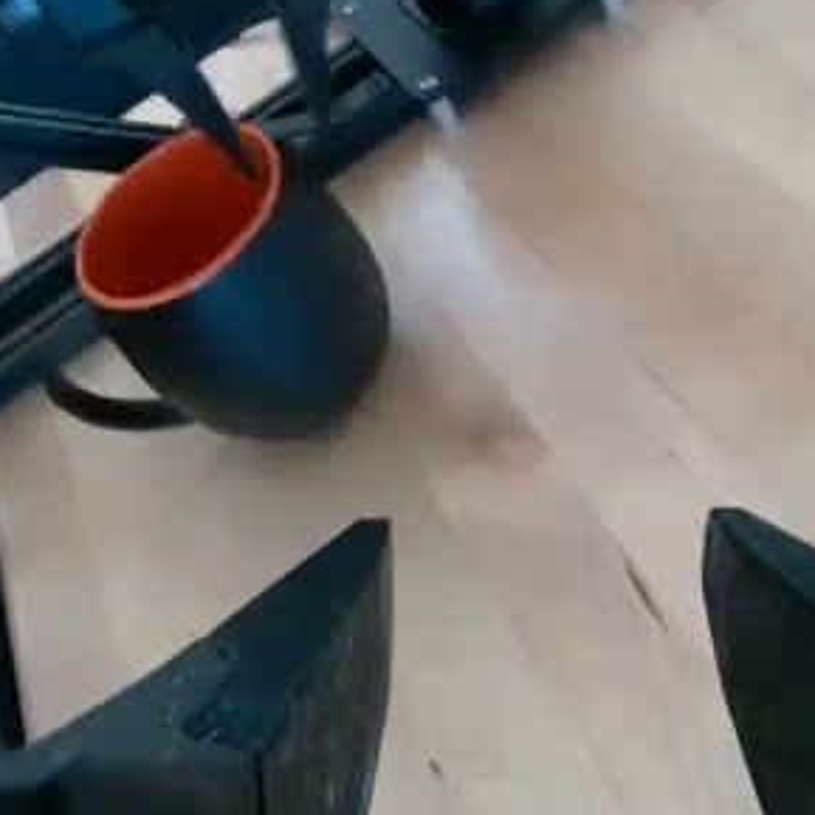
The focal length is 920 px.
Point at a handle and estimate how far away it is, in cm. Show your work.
Pixel: (111, 413)
Endpoints: (47, 394), (181, 425)
Span in the image = √((181 - 47)² + (425 - 394)²) = 138 px
Physical span ≈ 5.7 cm
Depth = focal length · physical span / span in the image = 920 · 5.7 / 138 = 38.0 cm
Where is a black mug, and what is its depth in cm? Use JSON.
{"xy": [229, 277], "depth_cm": 30.7}
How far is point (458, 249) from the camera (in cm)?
42.5
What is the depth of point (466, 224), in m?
0.433
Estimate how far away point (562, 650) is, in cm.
30.4
